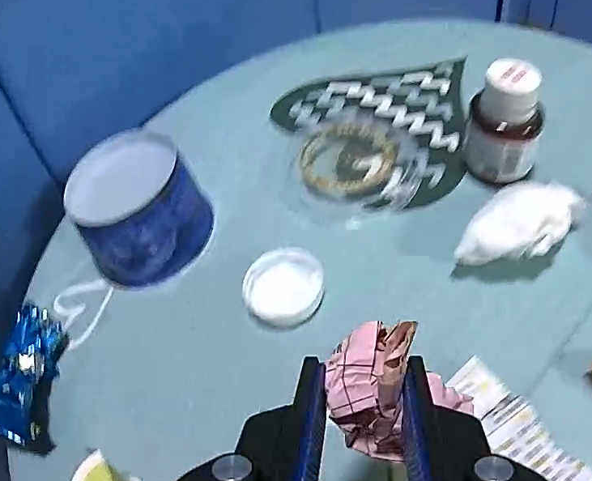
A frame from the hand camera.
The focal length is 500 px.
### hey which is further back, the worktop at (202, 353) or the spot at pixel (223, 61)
spot at pixel (223, 61)

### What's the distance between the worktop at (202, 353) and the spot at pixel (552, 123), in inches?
10.8

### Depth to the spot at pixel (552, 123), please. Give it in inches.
12.3

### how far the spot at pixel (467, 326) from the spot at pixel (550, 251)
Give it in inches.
2.7

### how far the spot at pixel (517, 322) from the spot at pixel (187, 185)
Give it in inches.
7.4

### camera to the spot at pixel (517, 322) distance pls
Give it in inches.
8.9

